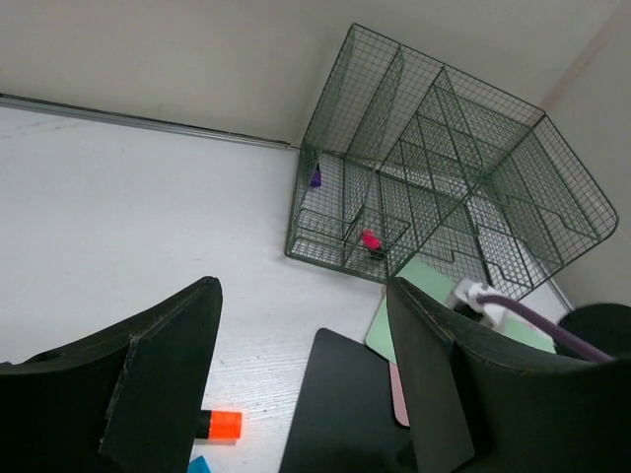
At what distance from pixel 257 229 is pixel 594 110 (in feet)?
2.410

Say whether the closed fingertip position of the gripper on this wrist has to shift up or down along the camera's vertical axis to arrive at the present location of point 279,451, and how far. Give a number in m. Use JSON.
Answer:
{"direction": "down", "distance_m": 0.206}

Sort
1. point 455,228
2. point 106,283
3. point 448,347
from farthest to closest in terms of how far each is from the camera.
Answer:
1. point 455,228
2. point 106,283
3. point 448,347

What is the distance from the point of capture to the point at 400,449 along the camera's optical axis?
45.5cm

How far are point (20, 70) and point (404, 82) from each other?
0.625m

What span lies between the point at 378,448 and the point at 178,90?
2.028 feet

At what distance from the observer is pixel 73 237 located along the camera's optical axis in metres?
0.476

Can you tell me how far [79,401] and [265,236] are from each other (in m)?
0.536

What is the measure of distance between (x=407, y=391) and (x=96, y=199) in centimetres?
53.7

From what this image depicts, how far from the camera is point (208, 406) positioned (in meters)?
0.409

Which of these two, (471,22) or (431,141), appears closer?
(471,22)

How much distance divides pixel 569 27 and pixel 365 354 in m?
0.739

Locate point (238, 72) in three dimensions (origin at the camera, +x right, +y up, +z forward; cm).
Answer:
(-13.6, 28.8, 65.1)

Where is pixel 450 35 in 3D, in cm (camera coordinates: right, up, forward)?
(23.8, 37.3, 69.1)

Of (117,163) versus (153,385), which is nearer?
(153,385)

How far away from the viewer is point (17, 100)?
0.586 meters

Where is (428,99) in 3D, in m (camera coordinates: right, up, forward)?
(0.216, 0.281, 0.754)

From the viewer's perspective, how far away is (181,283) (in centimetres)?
49.0

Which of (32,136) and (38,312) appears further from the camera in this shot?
(32,136)

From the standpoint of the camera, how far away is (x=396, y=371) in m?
0.521

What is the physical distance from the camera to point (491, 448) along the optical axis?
65mm

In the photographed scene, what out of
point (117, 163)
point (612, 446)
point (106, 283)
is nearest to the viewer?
point (612, 446)

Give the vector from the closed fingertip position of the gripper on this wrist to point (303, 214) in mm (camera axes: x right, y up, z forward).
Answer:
(-20, 63, 501)

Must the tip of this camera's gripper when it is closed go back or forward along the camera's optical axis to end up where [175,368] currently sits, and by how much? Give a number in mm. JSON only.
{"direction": "back", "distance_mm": 48}

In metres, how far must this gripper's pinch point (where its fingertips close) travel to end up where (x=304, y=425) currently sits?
0.341

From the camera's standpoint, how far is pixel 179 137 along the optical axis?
668 millimetres

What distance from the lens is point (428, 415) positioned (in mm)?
93
